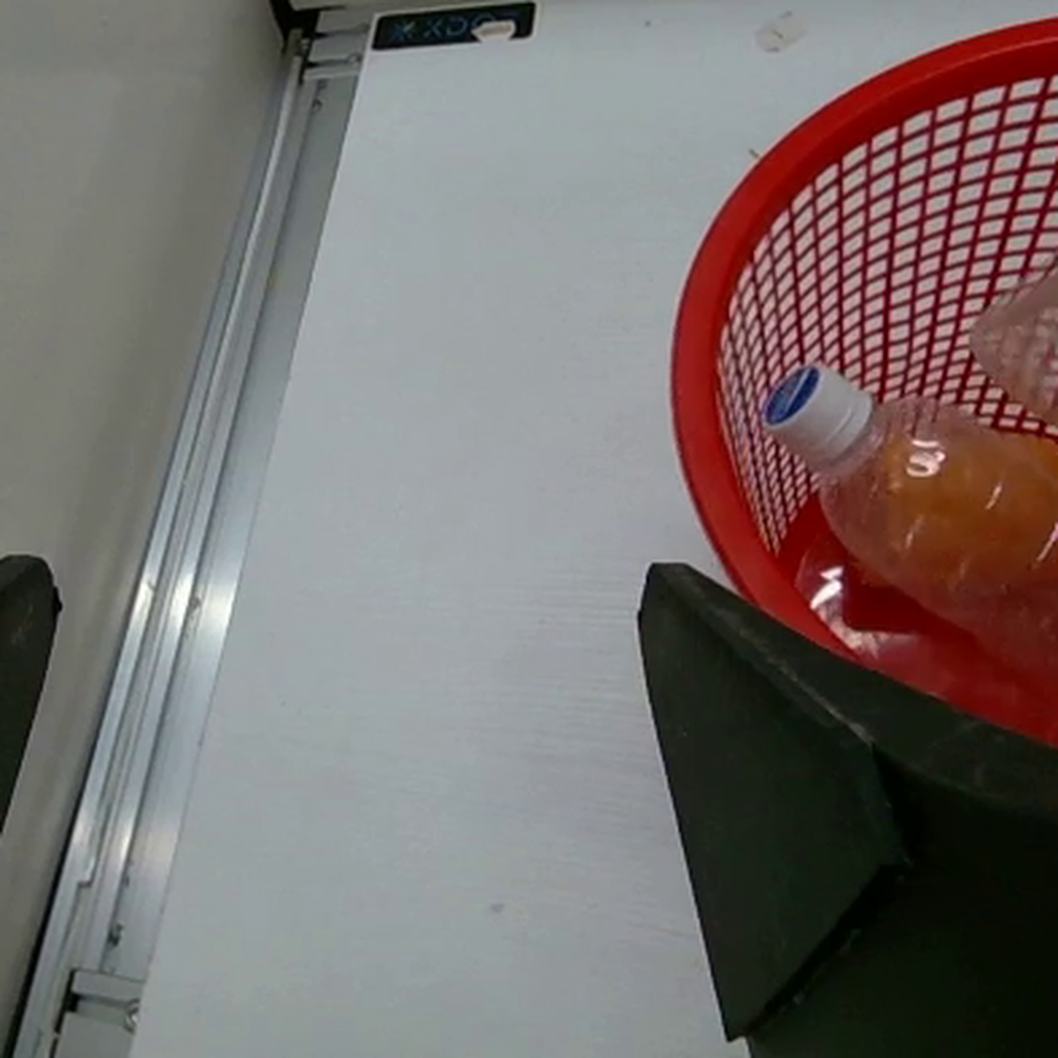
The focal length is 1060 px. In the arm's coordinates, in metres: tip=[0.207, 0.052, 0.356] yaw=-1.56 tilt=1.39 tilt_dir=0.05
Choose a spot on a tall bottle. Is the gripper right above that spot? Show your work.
Tall bottle: pixel (946, 507)
Spot straight below the gripper: (555, 894)
Offset right in the image ≈ 0.152 m
Offset up in the image ≈ 0.103 m
Image right, in the arm's axes = (cos(yaw), sin(yaw)) = (cos(-1.56), sin(-1.56)) = (0.011, -1.000)
Image up, in the arm's axes = (-sin(yaw), cos(yaw)) = (1.000, 0.011)
Move = offset right × image right + offset up × image up = 0.152 × (0.011, -1.000) + 0.103 × (1.000, 0.011) = (0.105, -0.151) m
New position = tip + move = (0.207, 0.052) + (0.105, -0.151) = (0.312, -0.099) m
Distance to move = √(0.105² + (-0.151)²) = 0.184 m
Lined up (within 0.02 m)? 0.184 ≥ 0.02, so no
